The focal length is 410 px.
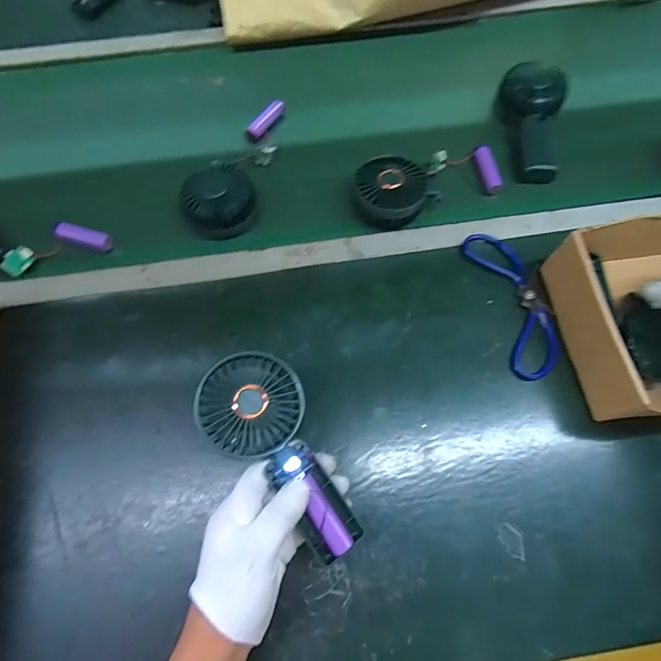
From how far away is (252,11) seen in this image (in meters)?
0.62

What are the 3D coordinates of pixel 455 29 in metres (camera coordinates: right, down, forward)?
(0.201, -0.482, 0.658)

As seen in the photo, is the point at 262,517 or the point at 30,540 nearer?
the point at 262,517

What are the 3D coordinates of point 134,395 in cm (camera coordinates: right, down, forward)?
(-19.6, 6.6, 41.3)

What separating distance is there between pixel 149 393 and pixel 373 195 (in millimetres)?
323

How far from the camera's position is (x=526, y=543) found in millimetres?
358

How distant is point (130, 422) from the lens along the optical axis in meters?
0.40

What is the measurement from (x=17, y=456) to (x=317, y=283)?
0.34 m

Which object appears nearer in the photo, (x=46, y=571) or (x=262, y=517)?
(x=262, y=517)

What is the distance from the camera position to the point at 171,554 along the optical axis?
0.36m

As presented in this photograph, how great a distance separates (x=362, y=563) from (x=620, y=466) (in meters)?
0.26

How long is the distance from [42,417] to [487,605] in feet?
1.45

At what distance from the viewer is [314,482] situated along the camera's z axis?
1.120ft

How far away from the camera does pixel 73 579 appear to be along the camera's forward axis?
1.174ft

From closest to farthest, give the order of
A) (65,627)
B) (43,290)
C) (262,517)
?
(262,517), (65,627), (43,290)

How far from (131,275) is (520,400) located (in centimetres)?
43.8

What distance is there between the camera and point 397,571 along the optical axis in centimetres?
35.3

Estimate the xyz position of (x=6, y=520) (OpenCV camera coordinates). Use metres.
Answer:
(-0.291, 0.171, 0.370)

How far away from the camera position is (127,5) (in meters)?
0.71

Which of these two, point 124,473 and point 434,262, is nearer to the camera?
point 124,473

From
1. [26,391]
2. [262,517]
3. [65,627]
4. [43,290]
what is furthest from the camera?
[43,290]

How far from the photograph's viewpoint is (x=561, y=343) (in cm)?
41.8

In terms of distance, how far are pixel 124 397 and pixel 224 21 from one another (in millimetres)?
586
